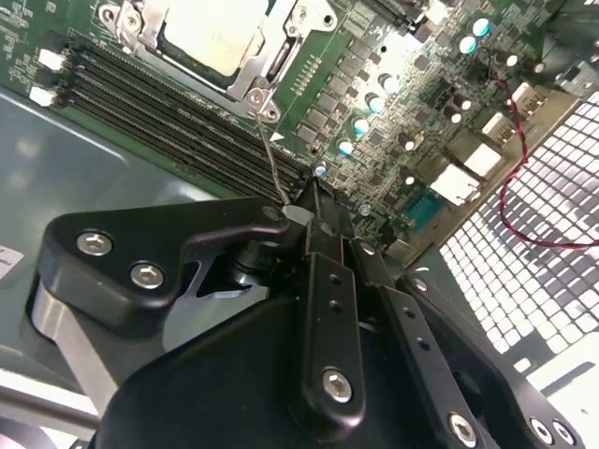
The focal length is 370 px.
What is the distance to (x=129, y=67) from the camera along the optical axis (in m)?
0.20

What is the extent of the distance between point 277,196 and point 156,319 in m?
0.17

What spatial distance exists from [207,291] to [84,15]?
16.7 cm

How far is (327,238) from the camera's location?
12.4cm

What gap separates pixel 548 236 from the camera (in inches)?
6.12

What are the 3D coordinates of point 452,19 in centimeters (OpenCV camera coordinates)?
(7.8, -10.3, 18.6)

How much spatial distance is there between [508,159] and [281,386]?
0.603 ft

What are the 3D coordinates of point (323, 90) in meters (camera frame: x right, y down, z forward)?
(0.014, -0.072, 0.204)

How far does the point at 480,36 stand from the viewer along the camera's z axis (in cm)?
18.2

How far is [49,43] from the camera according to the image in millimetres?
175

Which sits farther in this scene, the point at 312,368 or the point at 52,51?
the point at 52,51

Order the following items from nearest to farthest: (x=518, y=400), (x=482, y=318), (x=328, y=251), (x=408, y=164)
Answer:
(x=518, y=400), (x=328, y=251), (x=482, y=318), (x=408, y=164)

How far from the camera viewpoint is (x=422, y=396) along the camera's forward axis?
0.07 metres

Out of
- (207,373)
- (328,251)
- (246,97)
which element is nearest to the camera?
(207,373)

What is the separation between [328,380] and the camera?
0.07 meters

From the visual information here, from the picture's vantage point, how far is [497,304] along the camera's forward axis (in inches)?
6.39

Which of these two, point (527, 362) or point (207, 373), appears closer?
point (207, 373)

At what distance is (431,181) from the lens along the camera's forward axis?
0.20 meters

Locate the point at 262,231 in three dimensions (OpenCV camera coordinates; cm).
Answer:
(-1.0, 0.3, 10.8)

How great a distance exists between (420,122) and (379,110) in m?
0.03

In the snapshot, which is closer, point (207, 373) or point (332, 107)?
point (207, 373)

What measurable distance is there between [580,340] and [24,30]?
0.905ft

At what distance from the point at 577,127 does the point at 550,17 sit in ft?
0.21
